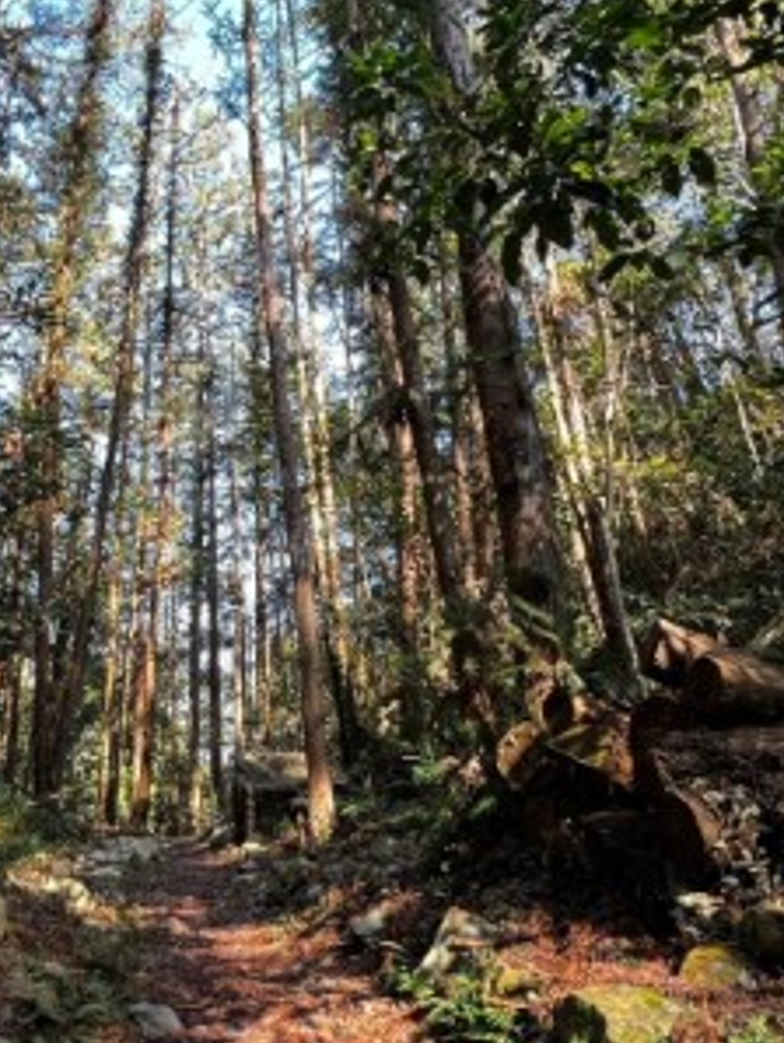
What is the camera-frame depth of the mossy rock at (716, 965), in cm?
400.4
